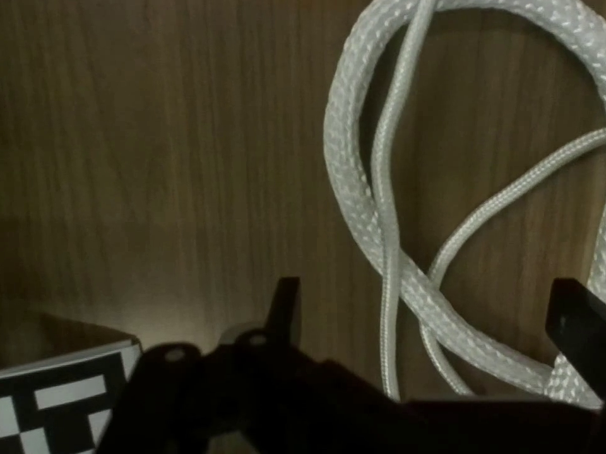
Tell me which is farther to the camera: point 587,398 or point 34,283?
point 34,283

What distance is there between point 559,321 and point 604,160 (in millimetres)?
75

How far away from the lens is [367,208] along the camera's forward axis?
0.183 m

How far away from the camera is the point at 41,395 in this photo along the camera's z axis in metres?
0.204

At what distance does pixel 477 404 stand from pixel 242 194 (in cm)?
12.9

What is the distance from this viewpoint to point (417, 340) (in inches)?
7.94

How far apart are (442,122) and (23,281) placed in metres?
0.192

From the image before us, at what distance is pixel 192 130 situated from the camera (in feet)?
0.626

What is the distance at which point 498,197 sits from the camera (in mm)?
182

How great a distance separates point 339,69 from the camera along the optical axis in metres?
0.172

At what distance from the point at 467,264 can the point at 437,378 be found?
0.179 ft

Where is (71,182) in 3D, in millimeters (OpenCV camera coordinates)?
(-96, -18, 201)

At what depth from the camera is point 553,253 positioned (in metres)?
0.187

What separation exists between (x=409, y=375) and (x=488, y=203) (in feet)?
0.277

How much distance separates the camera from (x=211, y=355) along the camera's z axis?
11.8 cm

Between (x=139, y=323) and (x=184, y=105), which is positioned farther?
(x=139, y=323)

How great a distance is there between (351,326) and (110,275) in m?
0.108

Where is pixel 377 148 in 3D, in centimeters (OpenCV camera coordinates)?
(2.8, -3.0, 17.4)

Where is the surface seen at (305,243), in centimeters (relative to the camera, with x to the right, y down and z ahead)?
(0.1, 0.7, 19.7)

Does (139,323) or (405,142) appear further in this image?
(139,323)

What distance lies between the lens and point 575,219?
0.183 meters
